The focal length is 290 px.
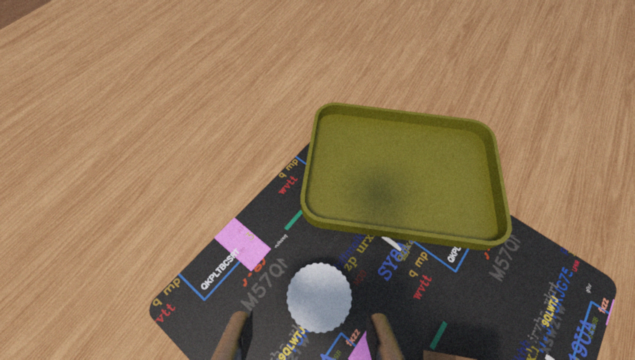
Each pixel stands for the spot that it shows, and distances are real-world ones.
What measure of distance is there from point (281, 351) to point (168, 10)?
52.1 cm

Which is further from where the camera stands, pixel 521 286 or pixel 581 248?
pixel 581 248

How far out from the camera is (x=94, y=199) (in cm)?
32.1

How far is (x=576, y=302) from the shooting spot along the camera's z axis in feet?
0.938

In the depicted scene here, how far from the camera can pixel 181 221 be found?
31.2 cm

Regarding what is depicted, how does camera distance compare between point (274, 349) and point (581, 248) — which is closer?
point (274, 349)

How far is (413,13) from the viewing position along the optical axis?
488mm

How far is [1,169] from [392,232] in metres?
0.444

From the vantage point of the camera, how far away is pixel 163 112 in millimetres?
378

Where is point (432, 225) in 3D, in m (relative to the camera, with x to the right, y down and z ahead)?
(0.124, 0.049, 0.315)

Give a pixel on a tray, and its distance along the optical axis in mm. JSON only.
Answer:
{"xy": [405, 177], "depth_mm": 340}

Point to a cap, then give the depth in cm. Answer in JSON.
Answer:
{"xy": [319, 298], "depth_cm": 25.2}

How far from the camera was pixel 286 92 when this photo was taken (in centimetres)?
40.0

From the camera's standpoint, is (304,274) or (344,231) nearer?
(304,274)

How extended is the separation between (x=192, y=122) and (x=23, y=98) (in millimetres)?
228

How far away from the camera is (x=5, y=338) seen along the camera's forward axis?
25.9cm

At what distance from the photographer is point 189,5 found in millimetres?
480

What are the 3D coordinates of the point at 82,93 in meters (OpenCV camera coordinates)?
(-0.312, -0.115, 0.388)

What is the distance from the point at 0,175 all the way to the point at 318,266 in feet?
1.230
